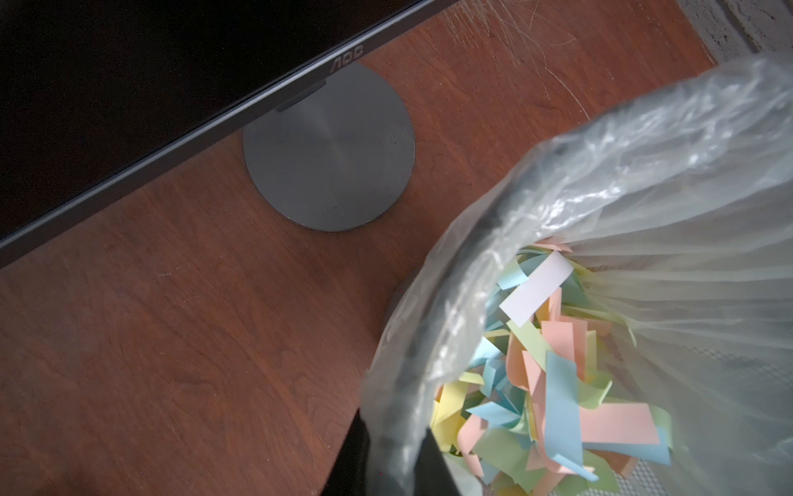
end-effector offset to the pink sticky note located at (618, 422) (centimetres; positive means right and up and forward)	12.7, -6.3, 3.6
